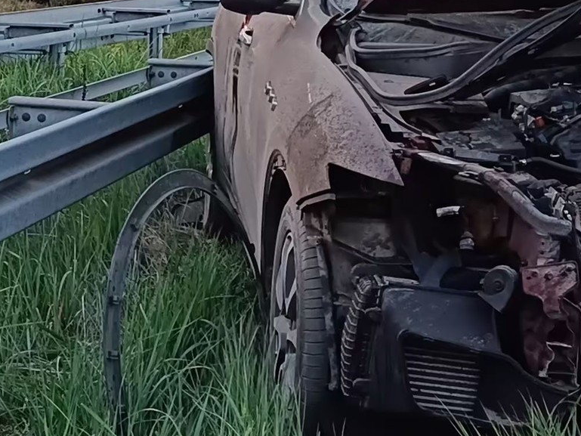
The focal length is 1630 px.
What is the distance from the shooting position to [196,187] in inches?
193

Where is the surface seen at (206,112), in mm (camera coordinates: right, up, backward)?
(-366, 459, -7097)

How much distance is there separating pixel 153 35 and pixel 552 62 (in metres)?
6.37

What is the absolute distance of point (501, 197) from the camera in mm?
3353

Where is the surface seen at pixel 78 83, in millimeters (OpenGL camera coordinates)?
(-1255, 796, -9612)

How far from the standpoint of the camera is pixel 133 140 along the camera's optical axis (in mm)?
6057

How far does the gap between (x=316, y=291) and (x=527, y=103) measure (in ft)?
2.29

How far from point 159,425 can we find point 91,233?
1.74 m

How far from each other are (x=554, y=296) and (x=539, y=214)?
175 millimetres

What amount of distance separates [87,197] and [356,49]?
1.49m

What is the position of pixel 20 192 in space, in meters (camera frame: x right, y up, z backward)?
(-0.80, 0.08, -4.81)

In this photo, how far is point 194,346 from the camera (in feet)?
15.0

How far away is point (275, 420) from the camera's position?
378 cm

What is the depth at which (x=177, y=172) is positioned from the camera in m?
4.74

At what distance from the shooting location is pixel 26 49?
28.1ft

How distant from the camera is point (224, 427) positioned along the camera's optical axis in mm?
3855

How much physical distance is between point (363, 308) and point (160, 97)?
2871 mm

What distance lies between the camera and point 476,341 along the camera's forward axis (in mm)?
3435
